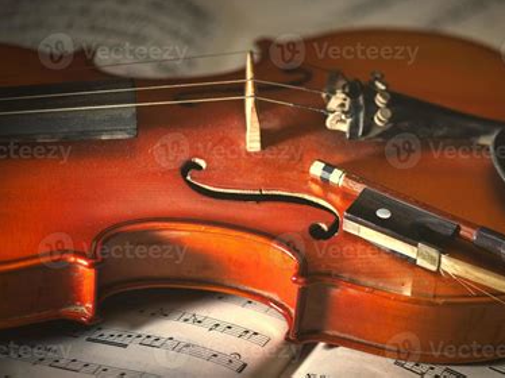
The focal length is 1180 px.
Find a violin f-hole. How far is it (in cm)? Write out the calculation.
Position in the image: (263, 196)
Edge pixels: (181, 172), (339, 223)
Size in the image = sqrt((339 - 181)^2 + (223 - 172)^2) = 166 px
Actual size ≈ 6.7 cm
Depth = focal length * actual size / size in the image = 1180 * 6.7 / 166 = 47.6 cm
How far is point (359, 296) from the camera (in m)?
0.46
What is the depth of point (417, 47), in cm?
57.9
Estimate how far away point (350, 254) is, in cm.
46.1
